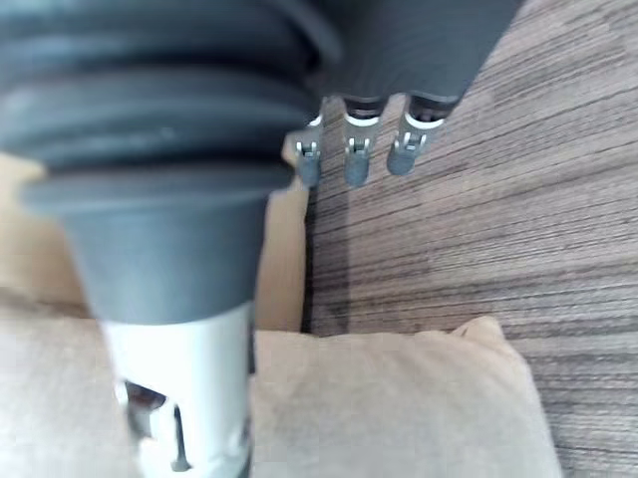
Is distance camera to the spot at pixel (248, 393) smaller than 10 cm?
yes
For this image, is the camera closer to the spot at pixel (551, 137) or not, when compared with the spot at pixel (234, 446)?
no
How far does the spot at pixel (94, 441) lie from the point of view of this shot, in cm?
approx. 9.0 cm
